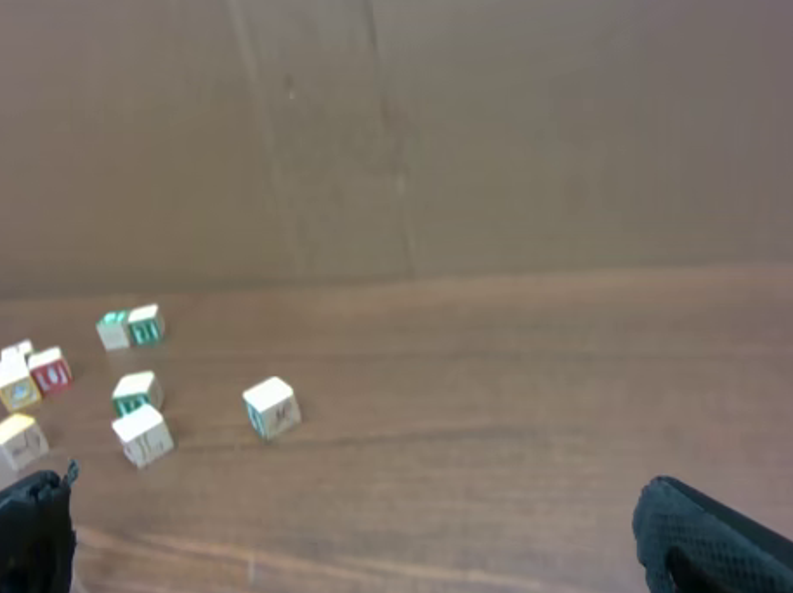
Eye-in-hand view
lateral delta fingertips to the bird cube seen at <271, 397>
Answer in cm. Answer: Left: 7.3 centimeters.
find the forward offset of the bird cube seen at <271, 397> from the fingertips along the gripper's axis
Answer in cm. Answer: Approximately 27.8 centimeters.
